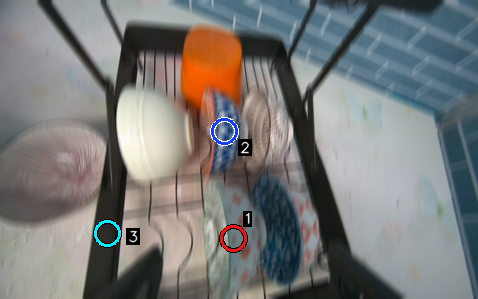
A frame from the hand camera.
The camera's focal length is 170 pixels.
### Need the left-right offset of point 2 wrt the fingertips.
Left: 0.7 inches

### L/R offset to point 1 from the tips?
Left: 0.3 inches

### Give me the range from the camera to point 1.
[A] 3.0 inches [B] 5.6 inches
[B]

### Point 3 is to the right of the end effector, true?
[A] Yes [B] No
[B]

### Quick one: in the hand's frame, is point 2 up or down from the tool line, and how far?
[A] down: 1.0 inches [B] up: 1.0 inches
[B]

